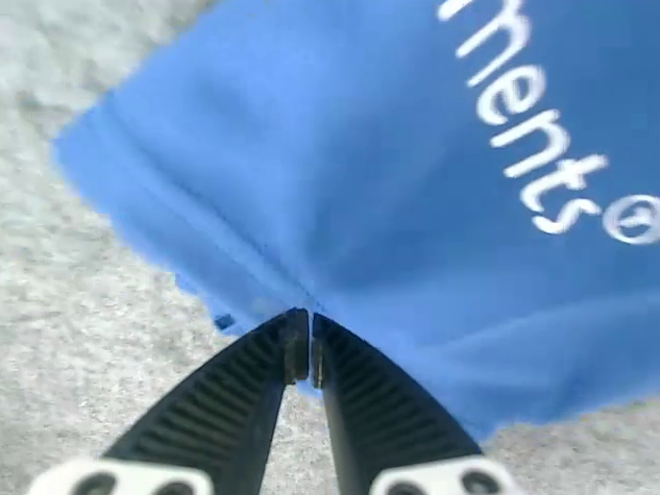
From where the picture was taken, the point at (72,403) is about 19.4 cm away.
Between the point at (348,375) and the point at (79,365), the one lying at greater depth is the point at (79,365).
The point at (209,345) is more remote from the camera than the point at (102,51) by 5.7 cm.
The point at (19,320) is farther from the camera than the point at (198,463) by 9.0 cm.
